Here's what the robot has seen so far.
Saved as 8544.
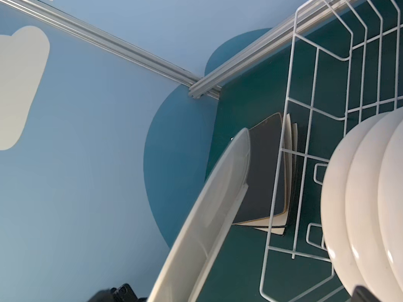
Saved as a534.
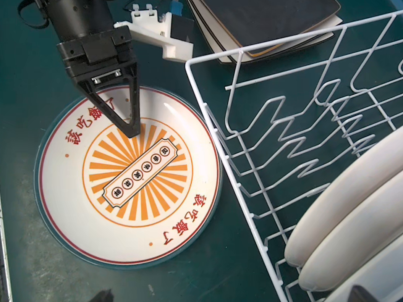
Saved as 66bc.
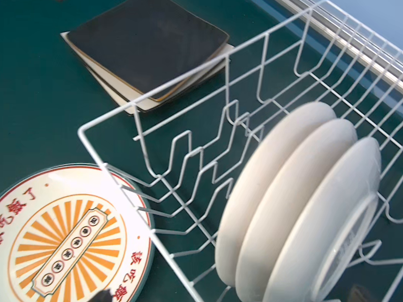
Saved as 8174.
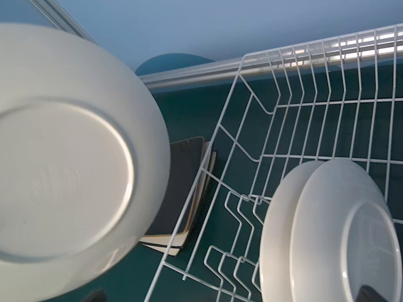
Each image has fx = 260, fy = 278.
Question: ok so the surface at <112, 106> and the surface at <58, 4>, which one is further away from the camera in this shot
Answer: The surface at <58, 4>

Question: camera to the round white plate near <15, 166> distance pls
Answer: 19.0cm

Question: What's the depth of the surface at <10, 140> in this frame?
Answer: 18.5cm

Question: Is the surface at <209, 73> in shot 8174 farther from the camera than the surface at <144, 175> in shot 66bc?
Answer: Yep

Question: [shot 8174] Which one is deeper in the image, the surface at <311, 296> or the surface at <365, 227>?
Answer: The surface at <365, 227>

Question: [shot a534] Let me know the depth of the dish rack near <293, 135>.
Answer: 34.9cm

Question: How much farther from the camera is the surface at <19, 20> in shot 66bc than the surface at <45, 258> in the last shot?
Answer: 31.8cm

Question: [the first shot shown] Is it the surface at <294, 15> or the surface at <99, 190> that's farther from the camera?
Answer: The surface at <99, 190>

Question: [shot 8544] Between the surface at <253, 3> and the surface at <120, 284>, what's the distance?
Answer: 78.6cm

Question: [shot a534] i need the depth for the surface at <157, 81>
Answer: 37.9cm

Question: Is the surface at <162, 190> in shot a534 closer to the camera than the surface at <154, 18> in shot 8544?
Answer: Yep

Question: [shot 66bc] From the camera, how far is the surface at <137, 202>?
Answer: 32.8cm

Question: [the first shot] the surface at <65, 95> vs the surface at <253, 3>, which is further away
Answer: The surface at <65, 95>

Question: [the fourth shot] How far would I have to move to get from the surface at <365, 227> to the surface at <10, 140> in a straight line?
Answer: 30.0cm

